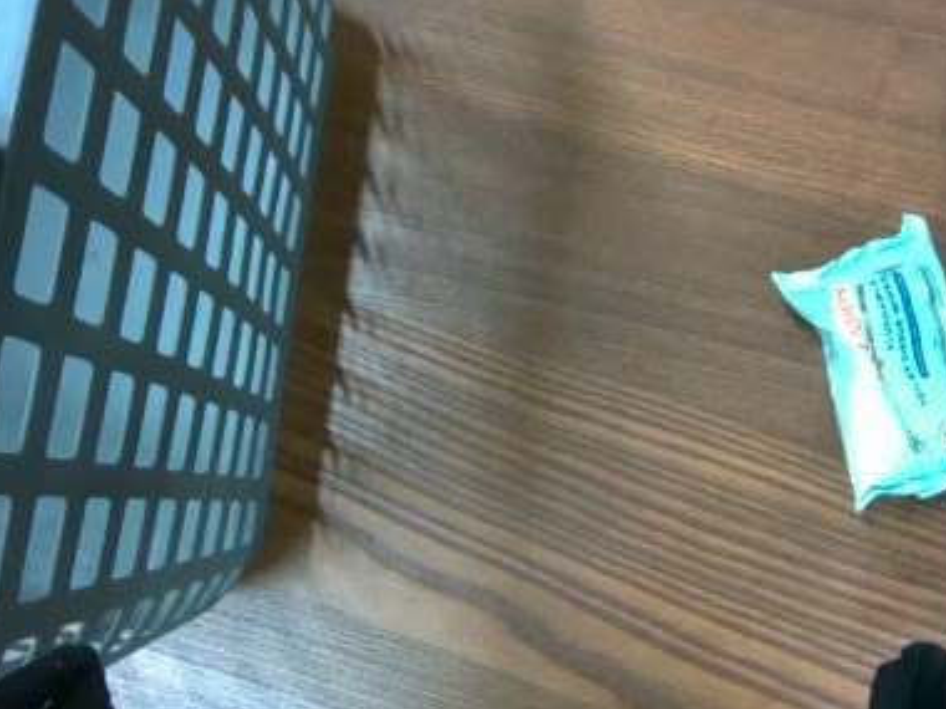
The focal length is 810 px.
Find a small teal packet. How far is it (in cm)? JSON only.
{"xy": [877, 304], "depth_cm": 36.2}
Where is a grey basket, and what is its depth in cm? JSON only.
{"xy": [46, 501], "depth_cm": 20.3}
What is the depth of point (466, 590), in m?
0.401
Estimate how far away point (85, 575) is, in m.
0.229
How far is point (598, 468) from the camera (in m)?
0.403
